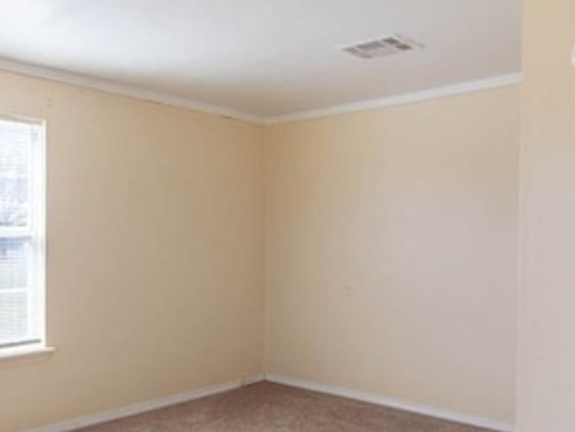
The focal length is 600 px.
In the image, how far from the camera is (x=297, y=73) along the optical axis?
4254mm

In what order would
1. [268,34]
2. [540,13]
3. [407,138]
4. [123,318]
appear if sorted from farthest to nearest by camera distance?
[407,138] > [123,318] > [268,34] > [540,13]

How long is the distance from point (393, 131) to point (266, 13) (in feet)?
7.41

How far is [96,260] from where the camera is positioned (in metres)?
4.08

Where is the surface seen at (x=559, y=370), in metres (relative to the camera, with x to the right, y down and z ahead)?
(1.04, 0.63, 2.72)

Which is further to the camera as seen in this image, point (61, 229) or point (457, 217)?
point (457, 217)

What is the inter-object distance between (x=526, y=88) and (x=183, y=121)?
2.70 m

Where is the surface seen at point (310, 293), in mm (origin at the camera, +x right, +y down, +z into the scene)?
(159, 684, 5433)

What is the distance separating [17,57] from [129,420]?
262cm

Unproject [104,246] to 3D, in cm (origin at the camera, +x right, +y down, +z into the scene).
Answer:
(-131, 21, 415)

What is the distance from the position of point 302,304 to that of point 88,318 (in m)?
2.08

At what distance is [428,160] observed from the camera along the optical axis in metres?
4.94

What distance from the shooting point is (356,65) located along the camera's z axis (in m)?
4.13

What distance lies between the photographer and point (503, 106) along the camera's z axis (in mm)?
4659

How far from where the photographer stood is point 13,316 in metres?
3.58

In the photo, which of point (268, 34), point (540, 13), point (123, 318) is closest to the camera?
point (540, 13)

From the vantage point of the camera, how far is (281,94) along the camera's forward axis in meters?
4.84

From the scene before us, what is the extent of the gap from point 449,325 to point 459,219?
783 millimetres

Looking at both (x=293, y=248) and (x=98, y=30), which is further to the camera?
(x=293, y=248)

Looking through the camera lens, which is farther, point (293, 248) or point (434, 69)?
point (293, 248)

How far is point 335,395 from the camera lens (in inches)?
206

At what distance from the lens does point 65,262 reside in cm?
385

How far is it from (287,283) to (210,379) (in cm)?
112
